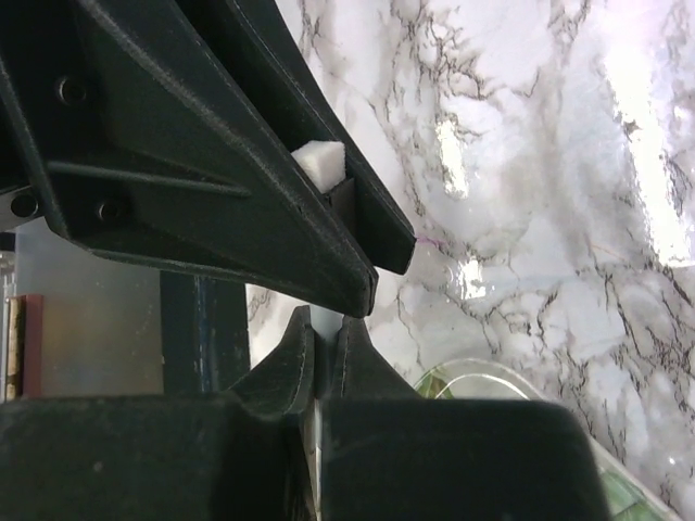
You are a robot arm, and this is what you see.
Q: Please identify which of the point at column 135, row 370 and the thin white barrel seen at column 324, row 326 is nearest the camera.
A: the thin white barrel seen at column 324, row 326
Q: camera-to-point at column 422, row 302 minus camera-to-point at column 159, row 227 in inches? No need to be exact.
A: 7 in
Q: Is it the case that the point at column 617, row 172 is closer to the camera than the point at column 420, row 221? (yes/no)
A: yes
